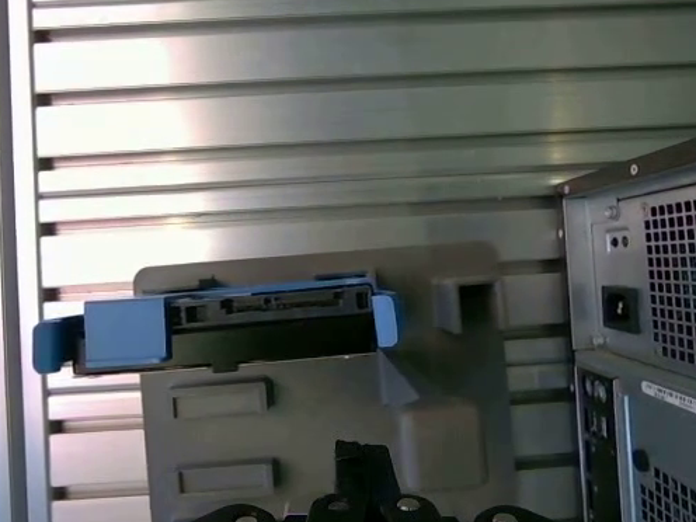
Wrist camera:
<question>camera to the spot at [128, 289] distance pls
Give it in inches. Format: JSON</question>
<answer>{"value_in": 13.1}</answer>
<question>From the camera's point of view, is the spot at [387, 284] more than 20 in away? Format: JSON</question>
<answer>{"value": false}</answer>
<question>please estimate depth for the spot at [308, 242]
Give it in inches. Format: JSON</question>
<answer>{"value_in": 13.3}</answer>
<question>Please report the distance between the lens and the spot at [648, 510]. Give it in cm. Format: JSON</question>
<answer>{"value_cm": 26.9}</answer>
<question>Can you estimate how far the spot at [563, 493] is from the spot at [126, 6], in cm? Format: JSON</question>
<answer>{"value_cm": 40.2}</answer>
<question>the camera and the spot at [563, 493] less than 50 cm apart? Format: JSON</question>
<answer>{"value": true}</answer>
